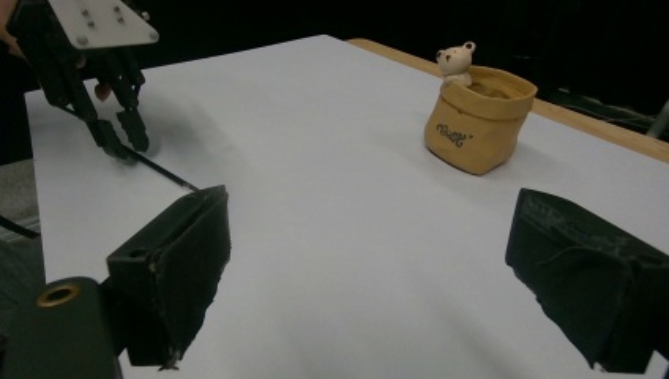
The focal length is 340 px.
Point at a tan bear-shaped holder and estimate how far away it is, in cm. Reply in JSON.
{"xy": [480, 114], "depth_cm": 28.4}
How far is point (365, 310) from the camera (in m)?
0.212
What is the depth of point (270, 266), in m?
0.238
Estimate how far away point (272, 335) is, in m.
0.199
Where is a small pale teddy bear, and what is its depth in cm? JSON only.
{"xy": [453, 57], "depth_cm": 28.8}
